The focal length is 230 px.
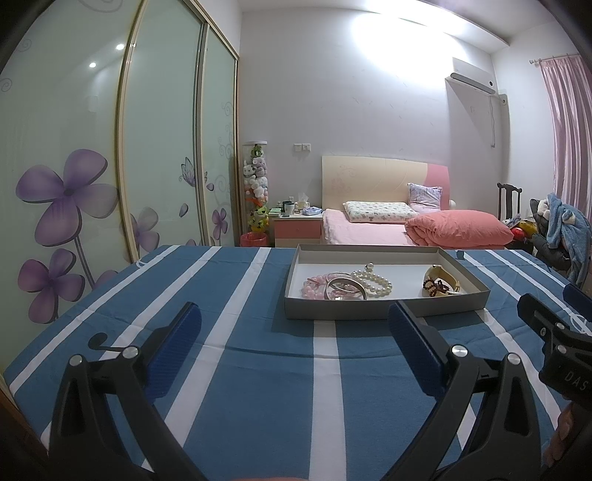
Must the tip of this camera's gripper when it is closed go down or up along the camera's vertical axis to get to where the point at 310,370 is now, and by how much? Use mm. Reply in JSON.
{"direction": "down", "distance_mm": 100}

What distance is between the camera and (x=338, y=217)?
204.6 centimetres

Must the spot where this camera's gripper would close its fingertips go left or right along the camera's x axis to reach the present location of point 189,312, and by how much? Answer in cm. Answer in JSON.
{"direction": "left", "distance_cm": 5.0}

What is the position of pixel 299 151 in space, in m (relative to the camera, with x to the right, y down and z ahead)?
(0.037, -0.920, 2.205)

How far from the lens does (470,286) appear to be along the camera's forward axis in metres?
0.311

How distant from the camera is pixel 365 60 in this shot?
1.816 meters

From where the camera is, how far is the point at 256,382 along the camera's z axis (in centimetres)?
19.3

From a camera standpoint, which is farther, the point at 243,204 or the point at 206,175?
the point at 243,204

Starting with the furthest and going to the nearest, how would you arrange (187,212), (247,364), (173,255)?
(187,212) > (173,255) > (247,364)

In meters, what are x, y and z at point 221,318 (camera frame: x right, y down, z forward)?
(-0.104, 0.107, 0.294)

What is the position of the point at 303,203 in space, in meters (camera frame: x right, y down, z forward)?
(0.080, -0.377, 2.233)

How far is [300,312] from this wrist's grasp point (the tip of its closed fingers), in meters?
0.169

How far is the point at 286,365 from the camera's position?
0.711 feet

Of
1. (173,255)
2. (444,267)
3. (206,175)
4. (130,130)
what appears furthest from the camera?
(206,175)

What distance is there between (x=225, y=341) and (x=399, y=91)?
2.709 meters

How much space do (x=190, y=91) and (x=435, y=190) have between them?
244.5 cm

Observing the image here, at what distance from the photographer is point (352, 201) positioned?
87.87 inches

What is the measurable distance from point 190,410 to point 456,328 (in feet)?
1.102

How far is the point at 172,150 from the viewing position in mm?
1123

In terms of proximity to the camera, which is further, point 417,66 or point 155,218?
point 417,66

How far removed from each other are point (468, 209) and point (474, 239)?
162.4 cm

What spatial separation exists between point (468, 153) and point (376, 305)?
2.899 metres

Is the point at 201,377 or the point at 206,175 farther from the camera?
the point at 206,175

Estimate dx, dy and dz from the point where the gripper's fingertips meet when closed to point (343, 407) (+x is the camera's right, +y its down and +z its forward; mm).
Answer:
(44, 116, 32)

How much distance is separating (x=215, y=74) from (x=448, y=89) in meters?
2.583

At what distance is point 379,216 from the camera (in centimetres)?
186.0

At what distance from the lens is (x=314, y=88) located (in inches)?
77.91
